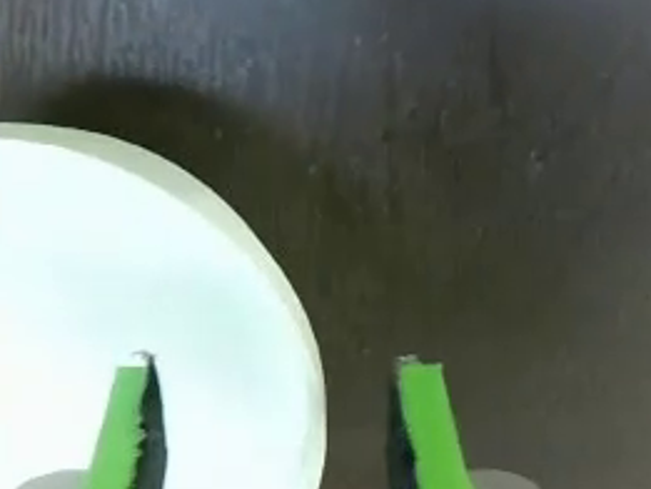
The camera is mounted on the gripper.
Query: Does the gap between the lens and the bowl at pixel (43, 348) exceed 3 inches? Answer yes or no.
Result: Yes.
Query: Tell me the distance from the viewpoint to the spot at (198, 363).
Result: 6.1 inches.
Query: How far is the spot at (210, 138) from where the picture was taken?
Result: 7.8 inches.
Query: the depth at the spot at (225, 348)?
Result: 6.0 inches.
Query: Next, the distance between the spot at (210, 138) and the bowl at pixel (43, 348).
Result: 2.6 inches.
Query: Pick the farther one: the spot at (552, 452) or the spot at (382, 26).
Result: The spot at (552, 452).
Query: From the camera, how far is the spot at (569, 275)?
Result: 8.3 inches.
